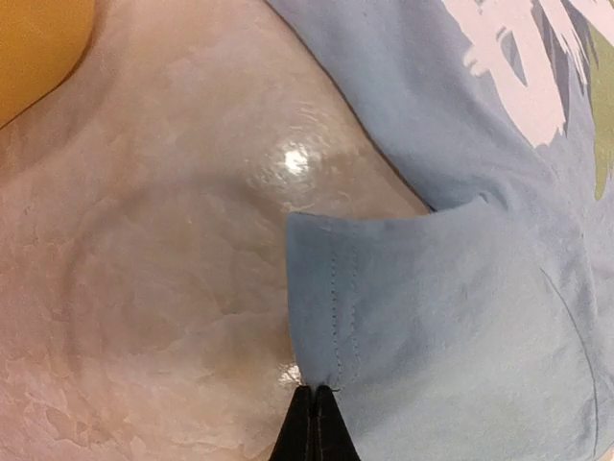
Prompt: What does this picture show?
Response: It shows a dark gripper at the edge of a blue-grey printed garment spread on a glossy marbled surface.

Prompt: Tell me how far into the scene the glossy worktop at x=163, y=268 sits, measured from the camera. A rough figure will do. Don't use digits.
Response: fourteen centimetres

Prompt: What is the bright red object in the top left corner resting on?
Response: It's yellow-orange, not red; it appears to rest on the marbled surface.

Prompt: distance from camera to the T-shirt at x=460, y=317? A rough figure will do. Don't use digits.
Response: thirteen centimetres

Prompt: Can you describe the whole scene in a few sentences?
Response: A blue-grey garment with a pale printed design lies on a shiny, beige-pink marbled surface. The dark tips of a gripper reach in from the bottom edge, next to a stitched part of the garment. Part of a yellow-orange object shows in the top left corner.

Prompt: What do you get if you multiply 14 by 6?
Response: 84

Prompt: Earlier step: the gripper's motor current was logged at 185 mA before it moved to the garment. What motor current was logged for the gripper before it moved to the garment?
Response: 185 mA

